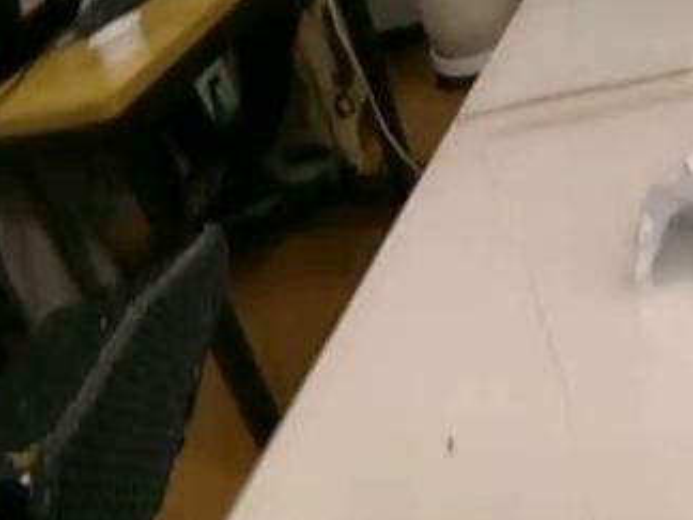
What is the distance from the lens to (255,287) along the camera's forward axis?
2.194 m

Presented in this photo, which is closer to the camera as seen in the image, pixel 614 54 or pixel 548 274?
pixel 548 274

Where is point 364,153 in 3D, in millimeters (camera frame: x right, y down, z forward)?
(70, -281, 2413)

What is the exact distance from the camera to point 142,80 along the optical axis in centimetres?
120.9

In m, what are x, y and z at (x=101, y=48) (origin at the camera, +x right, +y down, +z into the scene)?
(-0.431, -0.286, 1.304)

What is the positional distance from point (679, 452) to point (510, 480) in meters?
0.078

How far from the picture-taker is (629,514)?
0.936 feet

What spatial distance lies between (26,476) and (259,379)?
1.382m

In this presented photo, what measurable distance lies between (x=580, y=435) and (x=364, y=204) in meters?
1.708

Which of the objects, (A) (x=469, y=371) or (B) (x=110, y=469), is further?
(A) (x=469, y=371)

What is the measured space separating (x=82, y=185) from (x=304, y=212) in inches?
23.89

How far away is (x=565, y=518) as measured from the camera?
0.298 meters

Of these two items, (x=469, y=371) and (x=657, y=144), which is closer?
(x=469, y=371)

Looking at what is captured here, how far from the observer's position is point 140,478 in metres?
0.093

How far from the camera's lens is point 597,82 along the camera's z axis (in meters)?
0.528

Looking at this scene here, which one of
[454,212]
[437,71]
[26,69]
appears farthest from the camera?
[437,71]

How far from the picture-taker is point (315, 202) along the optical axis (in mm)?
2108

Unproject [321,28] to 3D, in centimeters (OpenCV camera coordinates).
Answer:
(-7.3, -56.9, 228.6)

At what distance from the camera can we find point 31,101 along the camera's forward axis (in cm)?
134.4

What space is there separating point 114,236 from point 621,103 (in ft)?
5.885

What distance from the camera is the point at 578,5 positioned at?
0.635 meters

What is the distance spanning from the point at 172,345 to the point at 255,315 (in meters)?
1.990

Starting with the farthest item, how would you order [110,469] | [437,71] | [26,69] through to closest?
[437,71] > [26,69] > [110,469]
